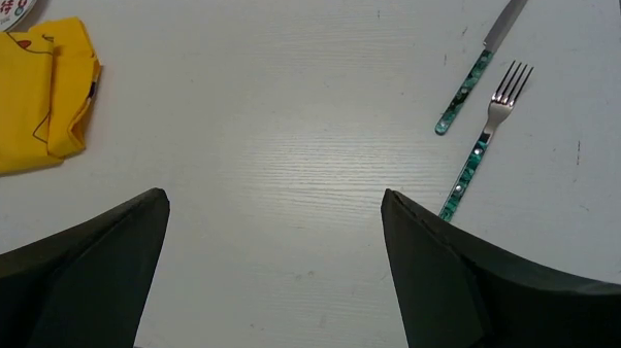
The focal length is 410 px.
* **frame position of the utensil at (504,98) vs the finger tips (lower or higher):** higher
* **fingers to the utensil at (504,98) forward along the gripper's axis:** 25.2 centimeters
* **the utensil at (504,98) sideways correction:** right: 24.4 centimeters
